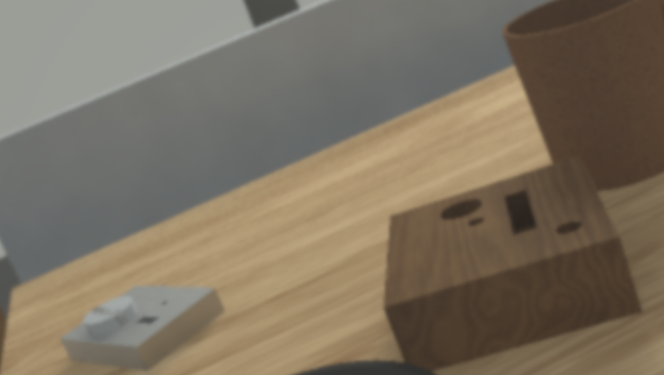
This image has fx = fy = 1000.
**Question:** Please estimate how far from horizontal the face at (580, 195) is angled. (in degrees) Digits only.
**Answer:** 0

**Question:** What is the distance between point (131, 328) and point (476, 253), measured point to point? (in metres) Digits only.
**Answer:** 0.23

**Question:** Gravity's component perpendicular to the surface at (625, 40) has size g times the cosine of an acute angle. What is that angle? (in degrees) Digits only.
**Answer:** 87

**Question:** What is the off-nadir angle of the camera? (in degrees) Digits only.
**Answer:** 73

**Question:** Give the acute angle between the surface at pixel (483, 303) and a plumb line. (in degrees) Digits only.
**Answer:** 0

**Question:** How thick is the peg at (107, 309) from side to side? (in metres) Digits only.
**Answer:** 0.03

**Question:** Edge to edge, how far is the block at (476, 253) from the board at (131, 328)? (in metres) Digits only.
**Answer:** 0.12

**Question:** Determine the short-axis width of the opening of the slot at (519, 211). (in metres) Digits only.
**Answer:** 0.01

